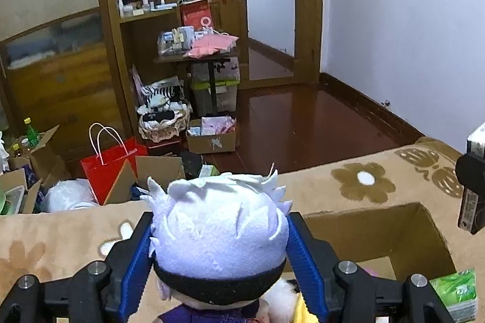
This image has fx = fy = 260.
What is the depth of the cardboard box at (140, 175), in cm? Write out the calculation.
True span ≈ 23.0 cm
Edge pixels: (113, 184), (183, 163)
Span in the image = sqrt((183 - 113)^2 + (184 - 163)^2) = 73 px
Distance = focal length * true span / span in the image = 260 * 23.0 / 73 = 81.9 cm
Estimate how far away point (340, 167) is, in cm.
44.5
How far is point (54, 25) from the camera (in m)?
0.988
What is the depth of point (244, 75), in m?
1.944
